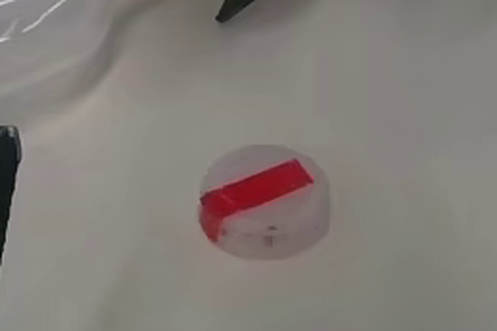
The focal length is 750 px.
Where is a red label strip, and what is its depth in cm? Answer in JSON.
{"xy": [290, 177], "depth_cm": 22.6}
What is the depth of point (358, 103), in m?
0.26
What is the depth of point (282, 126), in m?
0.26
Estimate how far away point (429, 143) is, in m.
0.24
